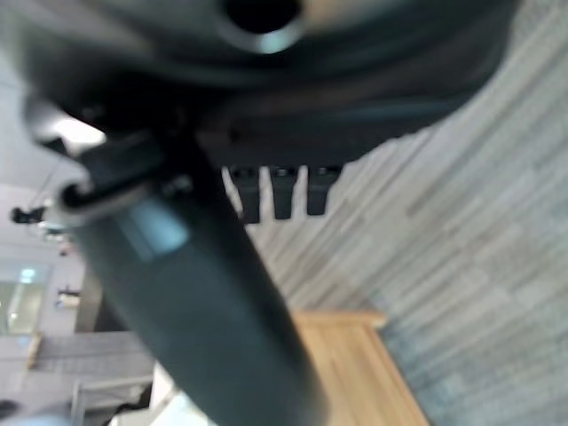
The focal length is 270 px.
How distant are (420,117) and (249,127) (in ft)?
0.128

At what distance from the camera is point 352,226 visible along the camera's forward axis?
852 millimetres

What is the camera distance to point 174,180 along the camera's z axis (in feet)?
0.201

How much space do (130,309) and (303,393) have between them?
63 mm

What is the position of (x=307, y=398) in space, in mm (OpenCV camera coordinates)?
(9, 61, 93)

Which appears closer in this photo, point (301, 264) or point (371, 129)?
point (371, 129)

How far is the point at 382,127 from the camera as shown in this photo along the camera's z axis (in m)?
0.062

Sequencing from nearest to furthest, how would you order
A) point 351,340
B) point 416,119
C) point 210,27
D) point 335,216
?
point 210,27, point 416,119, point 351,340, point 335,216

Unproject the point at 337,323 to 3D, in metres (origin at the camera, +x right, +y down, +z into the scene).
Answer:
(0.125, 0.230, 0.606)

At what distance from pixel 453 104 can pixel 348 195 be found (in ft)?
2.766

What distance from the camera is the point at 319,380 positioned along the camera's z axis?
10.3cm

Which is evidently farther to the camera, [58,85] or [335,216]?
[335,216]

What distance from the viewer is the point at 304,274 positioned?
3.387ft

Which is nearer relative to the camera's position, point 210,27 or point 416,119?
point 210,27

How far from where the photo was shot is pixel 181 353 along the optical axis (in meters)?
0.071

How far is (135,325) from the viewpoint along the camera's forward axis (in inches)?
2.66

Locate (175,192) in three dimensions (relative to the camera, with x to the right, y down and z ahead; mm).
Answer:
(-25, -7, 61)

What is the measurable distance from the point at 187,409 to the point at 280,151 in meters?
0.549

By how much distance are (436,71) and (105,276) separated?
0.082m

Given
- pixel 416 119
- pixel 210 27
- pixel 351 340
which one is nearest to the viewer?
pixel 210 27

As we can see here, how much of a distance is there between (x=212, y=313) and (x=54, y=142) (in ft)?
0.179

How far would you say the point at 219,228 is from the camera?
69 millimetres

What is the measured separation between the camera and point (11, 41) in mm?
43
